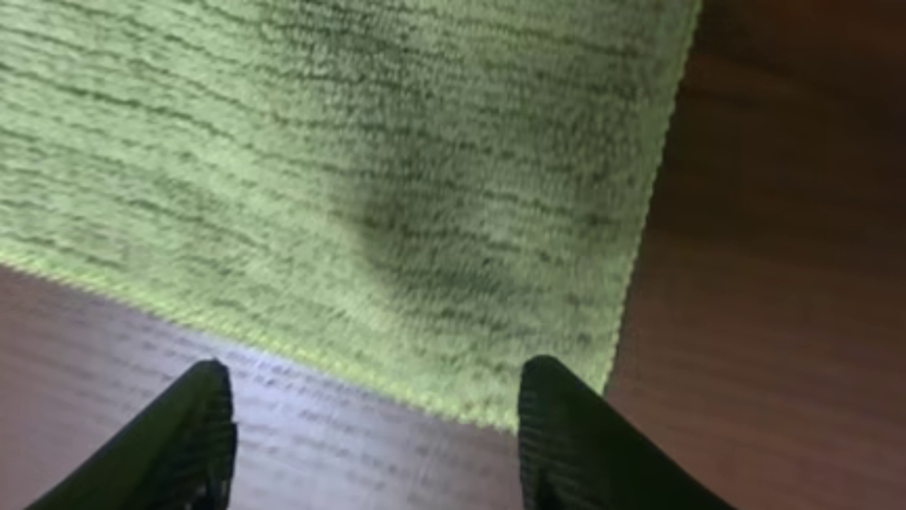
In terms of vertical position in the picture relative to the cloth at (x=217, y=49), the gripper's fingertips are further down.
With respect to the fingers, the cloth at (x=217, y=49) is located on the left.
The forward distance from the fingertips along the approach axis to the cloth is 5.5 centimetres.
